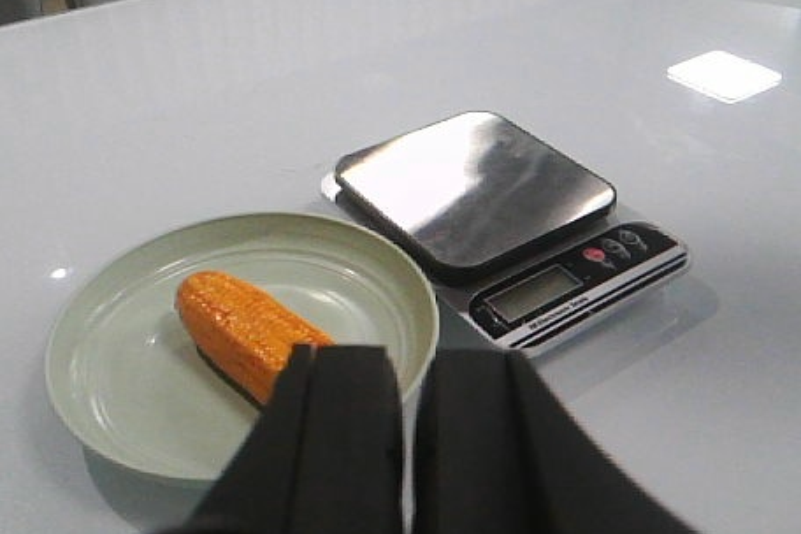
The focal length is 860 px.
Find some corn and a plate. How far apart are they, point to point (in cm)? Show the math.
Corn: at (241, 327), depth: about 42.0 cm
Plate: at (136, 392), depth: about 43.3 cm
Offset across the image: about 6.5 cm
Depth offset = 43.3 - 42.0 = 1.3 cm
Total distance = sqrt(offset across the image^2 + depth offset^2) = sqrt(6.5^2 + 1.3^2) = 6.6 cm
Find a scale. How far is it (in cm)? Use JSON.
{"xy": [522, 239], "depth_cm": 49.1}
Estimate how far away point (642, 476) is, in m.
0.404
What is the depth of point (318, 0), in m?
0.894
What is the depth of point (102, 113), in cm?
69.8
